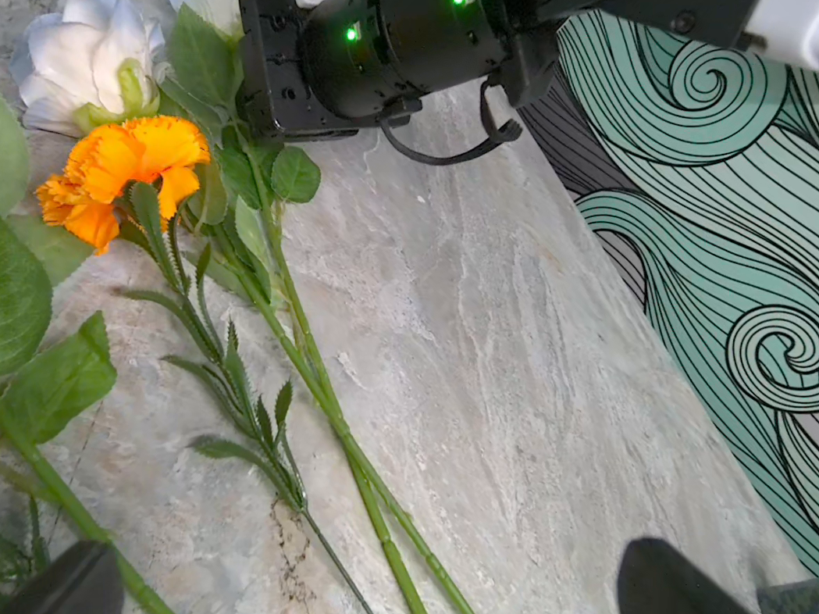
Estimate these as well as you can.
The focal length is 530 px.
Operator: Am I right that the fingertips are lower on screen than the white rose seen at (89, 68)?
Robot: yes
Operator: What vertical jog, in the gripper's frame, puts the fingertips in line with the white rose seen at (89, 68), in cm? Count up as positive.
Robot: 5.4
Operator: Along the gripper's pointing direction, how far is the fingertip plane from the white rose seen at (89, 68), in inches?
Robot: 8.0
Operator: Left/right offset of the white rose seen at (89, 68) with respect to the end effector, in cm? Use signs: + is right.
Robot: -13.3
